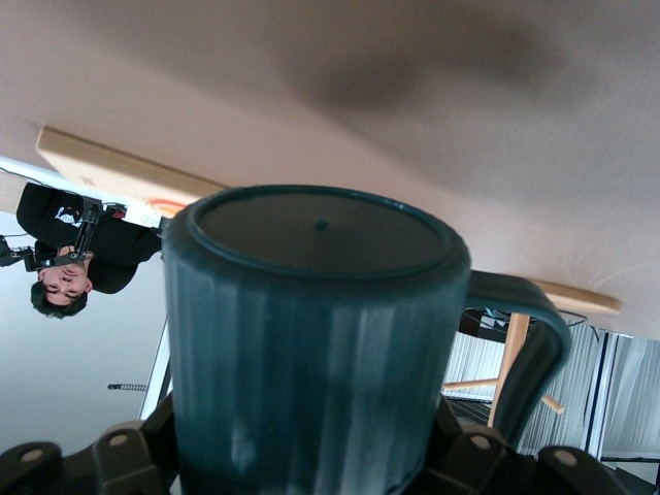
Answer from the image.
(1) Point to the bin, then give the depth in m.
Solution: I don't see the bin anywhere in the frame.
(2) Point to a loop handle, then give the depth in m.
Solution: (551, 344), 0.12m
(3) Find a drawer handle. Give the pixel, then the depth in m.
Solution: There isn't a drawer handle in this view.
